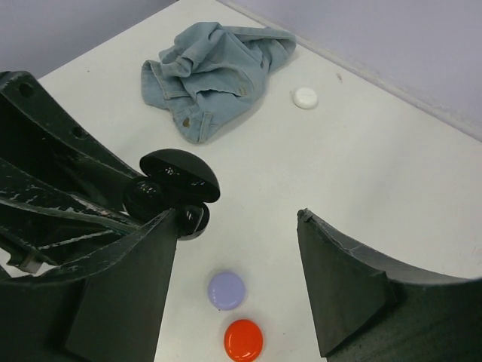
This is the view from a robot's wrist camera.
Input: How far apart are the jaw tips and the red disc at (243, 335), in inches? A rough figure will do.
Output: approximately 11 in
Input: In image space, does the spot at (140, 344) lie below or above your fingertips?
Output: below
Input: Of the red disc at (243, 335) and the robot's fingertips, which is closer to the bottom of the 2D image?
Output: the red disc at (243, 335)
